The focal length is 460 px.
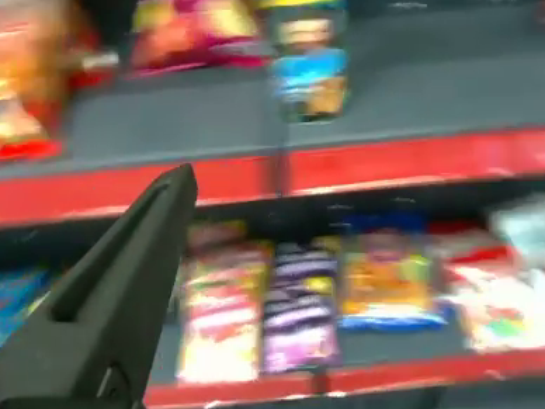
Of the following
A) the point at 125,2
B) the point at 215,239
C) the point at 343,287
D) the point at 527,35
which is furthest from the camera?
the point at 215,239

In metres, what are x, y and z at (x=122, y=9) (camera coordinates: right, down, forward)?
(-0.195, -0.260, 0.647)

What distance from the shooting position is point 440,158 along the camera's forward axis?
0.401 metres

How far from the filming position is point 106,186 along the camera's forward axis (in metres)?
0.445

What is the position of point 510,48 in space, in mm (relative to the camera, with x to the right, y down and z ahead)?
(279, -184, 505)

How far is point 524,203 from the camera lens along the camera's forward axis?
78.9 cm

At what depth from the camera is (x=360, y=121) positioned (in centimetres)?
43.0

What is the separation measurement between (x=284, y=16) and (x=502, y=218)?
57.3cm

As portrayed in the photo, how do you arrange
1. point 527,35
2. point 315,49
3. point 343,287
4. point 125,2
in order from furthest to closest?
point 343,287, point 125,2, point 527,35, point 315,49

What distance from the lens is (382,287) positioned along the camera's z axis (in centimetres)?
73.6

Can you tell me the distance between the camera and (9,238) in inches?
38.93

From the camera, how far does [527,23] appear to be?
1.792ft

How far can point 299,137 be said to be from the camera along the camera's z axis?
42.7cm

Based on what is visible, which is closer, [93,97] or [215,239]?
[93,97]

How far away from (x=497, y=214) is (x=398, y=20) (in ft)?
1.309

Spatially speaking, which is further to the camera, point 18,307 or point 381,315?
point 18,307

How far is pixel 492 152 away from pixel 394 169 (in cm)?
9.1

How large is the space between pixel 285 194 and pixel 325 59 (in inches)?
4.93

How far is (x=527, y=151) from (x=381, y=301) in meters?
0.389

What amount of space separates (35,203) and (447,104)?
1.313 ft

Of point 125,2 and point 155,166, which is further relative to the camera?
point 125,2

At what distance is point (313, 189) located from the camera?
42.2 cm

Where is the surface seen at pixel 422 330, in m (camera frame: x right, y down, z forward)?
(0.234, 0.198, 0.696)
